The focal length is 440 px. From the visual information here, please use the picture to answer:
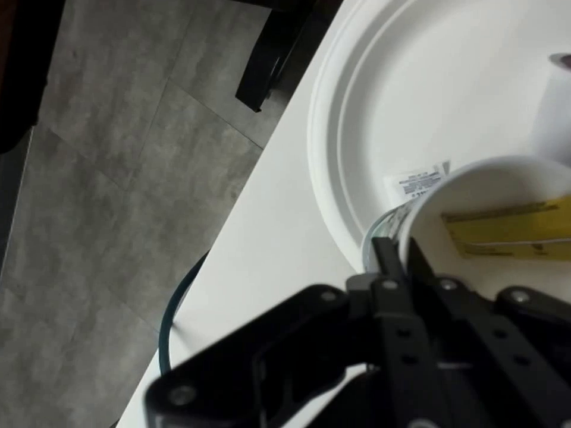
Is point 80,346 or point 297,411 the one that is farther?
point 80,346

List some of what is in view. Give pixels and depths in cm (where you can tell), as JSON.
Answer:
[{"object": "plate", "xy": [338, 125], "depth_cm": 26.8}, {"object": "yellow sachet", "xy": [534, 229], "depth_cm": 17.9}, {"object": "cup", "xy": [529, 173]}]

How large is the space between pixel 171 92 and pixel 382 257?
132.9 cm

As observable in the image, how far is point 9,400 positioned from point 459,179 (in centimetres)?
297.3

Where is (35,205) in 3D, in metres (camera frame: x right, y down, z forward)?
(-1.005, -0.032, 1.826)

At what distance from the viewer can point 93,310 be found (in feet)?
6.176

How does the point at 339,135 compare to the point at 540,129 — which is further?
the point at 339,135

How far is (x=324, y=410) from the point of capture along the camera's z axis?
0.276ft

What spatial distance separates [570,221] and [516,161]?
37mm

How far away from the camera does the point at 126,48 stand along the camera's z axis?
4.507ft

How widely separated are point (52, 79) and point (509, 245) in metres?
1.704

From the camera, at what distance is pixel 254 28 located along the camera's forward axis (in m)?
1.179

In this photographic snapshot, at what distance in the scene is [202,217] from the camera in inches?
58.02

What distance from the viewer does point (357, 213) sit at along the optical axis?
0.281m

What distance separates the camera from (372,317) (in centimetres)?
10.8

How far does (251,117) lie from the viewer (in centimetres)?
127.1

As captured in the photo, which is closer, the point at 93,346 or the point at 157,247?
the point at 157,247

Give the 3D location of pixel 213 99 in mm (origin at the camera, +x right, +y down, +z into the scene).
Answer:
(-210, -338, 1303)
